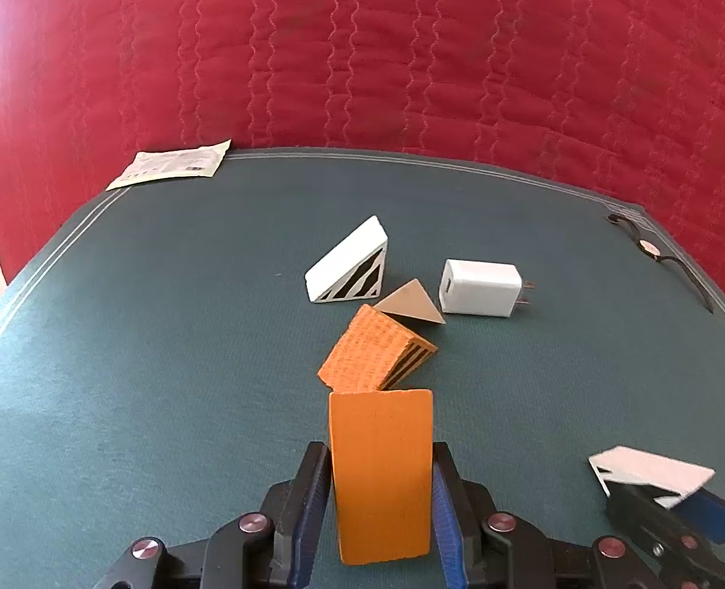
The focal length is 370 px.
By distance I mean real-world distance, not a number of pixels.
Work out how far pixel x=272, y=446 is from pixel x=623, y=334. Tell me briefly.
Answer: Best guess: 24.1 cm.
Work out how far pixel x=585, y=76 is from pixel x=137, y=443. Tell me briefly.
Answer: Best guess: 60.6 cm.
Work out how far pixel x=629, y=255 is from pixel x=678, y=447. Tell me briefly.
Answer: Best guess: 24.8 cm.
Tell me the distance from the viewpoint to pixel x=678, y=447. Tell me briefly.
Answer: 14.2 cm, roughly.
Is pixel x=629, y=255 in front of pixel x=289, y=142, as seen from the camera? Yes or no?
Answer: Yes
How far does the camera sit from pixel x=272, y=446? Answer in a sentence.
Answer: It's 14.2 cm away.
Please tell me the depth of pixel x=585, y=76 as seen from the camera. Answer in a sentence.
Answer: It's about 38.2 cm away.
